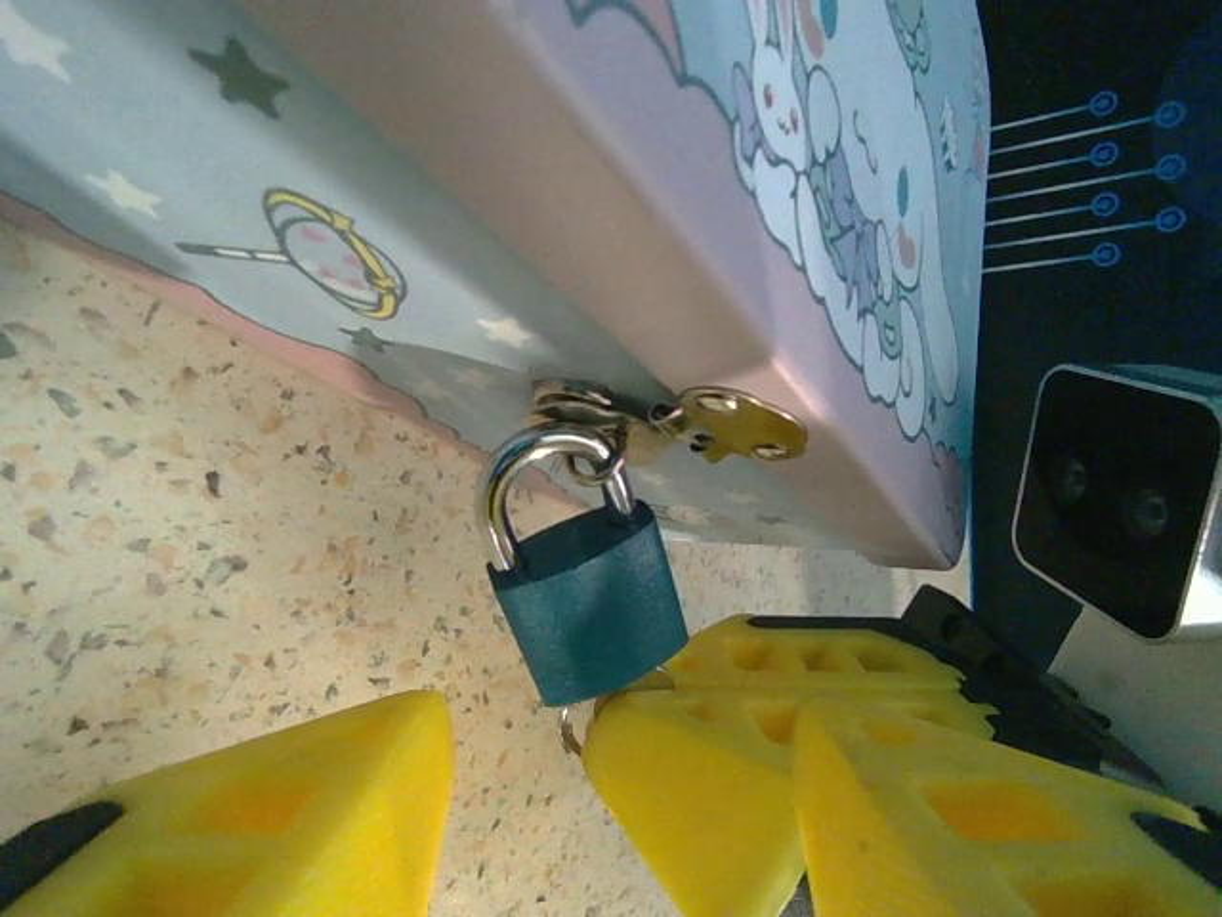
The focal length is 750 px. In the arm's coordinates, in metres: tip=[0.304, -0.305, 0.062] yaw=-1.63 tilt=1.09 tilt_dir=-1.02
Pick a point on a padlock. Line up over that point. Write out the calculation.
Padlock: pixel (587, 593)
Where the gripper would land: (363, 677)
Gap right in the picture ≈ 0.005 m
Gap up in the picture ≈ 0.016 m
Picture right, in the arm's axes = (cos(yaw), sin(yaw)) = (cos(-1.63), sin(-1.63)) = (-0.059, -0.998)
Picture up, in the arm's axes = (-sin(yaw), cos(yaw)) = (0.998, -0.059)
Move = gap right × picture right + gap up × picture up = 0.005 × (-0.059, -0.998) + 0.016 × (0.998, -0.059) = (0.016, -0.006) m
Target = tip + move = (0.304, -0.305) + (0.016, -0.006) = (0.320, -0.311) m
Length of the move = √(0.016² + (-0.006)²) = 0.017 m
Lined up already (within 0.02 m)? 0.017 < 0.02, so yes
